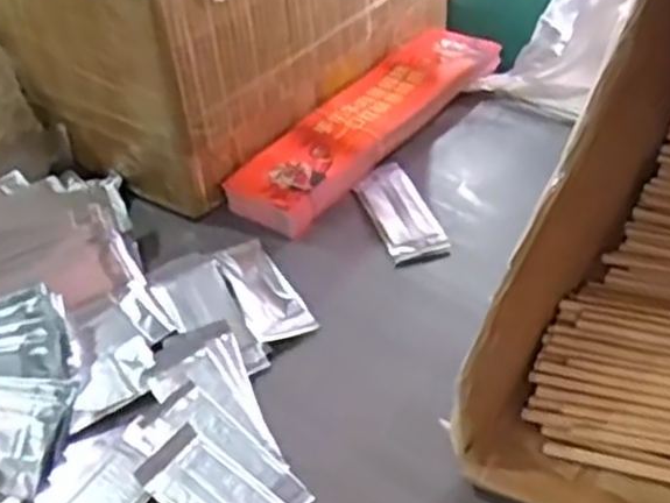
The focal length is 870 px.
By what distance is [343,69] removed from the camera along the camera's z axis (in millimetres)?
849

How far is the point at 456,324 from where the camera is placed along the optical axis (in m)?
0.65

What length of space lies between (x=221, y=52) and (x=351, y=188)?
0.16 metres

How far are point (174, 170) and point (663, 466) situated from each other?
440mm

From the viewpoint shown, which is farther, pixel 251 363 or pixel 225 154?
pixel 225 154

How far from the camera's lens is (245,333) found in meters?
0.64

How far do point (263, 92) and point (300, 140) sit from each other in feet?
0.19

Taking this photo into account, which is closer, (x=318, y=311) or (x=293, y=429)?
(x=293, y=429)

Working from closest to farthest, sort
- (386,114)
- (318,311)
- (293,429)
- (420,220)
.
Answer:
(293,429) → (318,311) → (420,220) → (386,114)

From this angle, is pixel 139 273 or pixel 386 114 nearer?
pixel 139 273

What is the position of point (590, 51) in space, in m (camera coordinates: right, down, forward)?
(0.247, -0.193, 0.840)

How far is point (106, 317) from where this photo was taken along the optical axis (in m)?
0.66

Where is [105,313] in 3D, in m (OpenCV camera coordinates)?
(-0.174, 0.047, 0.659)

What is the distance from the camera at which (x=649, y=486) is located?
51.0cm

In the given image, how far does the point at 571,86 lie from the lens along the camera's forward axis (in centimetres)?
87.3

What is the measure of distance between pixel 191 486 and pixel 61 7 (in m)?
0.39

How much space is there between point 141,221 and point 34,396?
22.9 cm

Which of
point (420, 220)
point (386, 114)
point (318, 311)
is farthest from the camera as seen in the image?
point (386, 114)

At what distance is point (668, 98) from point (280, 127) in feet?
1.12

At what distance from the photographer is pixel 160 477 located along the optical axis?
551 millimetres

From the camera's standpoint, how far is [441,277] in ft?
2.24

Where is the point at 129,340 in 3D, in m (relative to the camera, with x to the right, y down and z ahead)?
(-0.151, 0.066, 0.643)

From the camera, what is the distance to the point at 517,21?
3.530ft
